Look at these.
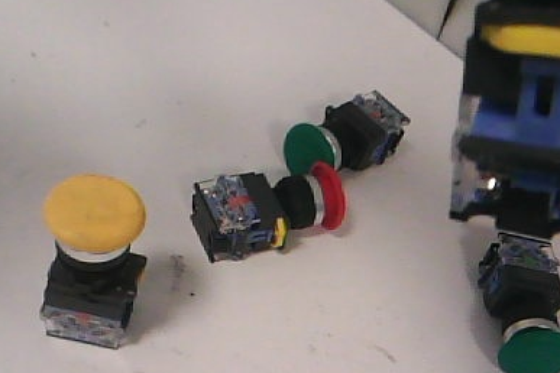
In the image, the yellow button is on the left.
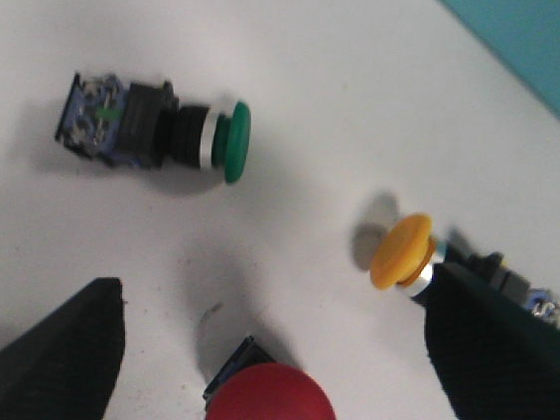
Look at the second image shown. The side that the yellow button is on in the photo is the right.
